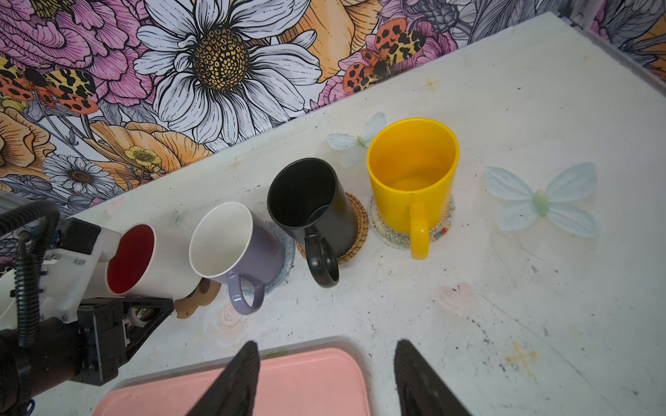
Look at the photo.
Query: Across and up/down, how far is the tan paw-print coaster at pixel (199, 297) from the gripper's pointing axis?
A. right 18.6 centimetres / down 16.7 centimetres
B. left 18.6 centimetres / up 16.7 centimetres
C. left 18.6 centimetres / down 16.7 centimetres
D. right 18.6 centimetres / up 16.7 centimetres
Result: C. left 18.6 centimetres / down 16.7 centimetres
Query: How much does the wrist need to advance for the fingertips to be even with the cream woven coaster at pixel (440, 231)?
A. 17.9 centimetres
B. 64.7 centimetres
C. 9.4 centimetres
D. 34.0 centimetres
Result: A. 17.9 centimetres
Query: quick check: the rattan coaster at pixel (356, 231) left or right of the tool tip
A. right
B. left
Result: A. right
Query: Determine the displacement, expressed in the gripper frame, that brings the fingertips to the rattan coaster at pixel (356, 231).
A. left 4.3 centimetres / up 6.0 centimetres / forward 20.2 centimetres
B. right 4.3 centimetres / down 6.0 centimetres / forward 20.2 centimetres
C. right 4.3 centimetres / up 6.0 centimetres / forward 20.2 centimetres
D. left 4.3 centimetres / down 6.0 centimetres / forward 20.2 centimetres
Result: B. right 4.3 centimetres / down 6.0 centimetres / forward 20.2 centimetres
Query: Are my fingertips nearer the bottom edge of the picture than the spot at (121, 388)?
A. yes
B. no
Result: B. no
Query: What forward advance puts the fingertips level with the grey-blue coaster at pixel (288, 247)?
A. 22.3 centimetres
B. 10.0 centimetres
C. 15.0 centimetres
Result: A. 22.3 centimetres
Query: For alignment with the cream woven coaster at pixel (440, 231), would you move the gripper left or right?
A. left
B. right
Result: B. right
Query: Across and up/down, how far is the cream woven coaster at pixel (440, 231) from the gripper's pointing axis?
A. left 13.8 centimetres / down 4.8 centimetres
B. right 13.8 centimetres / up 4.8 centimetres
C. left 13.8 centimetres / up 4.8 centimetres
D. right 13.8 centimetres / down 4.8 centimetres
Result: D. right 13.8 centimetres / down 4.8 centimetres
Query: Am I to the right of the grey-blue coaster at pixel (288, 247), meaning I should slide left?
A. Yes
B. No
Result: A. Yes
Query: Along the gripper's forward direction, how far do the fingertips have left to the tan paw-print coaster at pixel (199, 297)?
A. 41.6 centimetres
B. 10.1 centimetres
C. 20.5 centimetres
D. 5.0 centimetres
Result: C. 20.5 centimetres
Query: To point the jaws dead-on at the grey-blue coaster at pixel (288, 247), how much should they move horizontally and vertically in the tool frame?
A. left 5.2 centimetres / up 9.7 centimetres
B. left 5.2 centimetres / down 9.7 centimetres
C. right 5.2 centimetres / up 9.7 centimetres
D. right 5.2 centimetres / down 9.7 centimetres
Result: B. left 5.2 centimetres / down 9.7 centimetres
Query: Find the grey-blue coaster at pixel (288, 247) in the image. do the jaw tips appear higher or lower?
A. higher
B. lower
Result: B. lower
